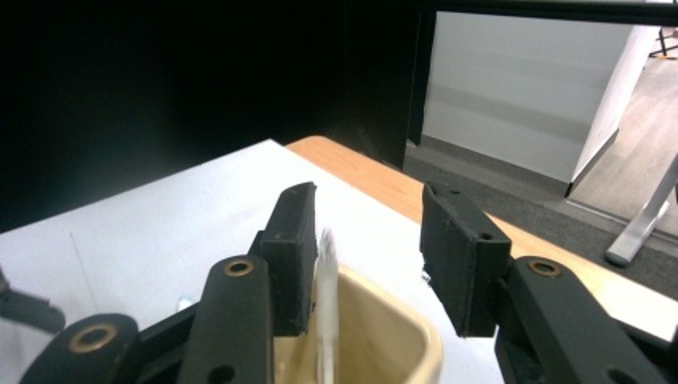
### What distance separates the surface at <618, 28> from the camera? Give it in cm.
116.2 cm

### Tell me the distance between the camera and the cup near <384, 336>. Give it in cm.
17.7 cm

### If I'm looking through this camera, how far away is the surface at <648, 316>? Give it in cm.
30.3 cm

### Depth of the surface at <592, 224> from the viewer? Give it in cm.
137.4 cm

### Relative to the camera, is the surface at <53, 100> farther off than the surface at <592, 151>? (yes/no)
no

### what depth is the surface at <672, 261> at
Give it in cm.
115.6 cm

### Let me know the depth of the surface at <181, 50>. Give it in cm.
74.1 cm

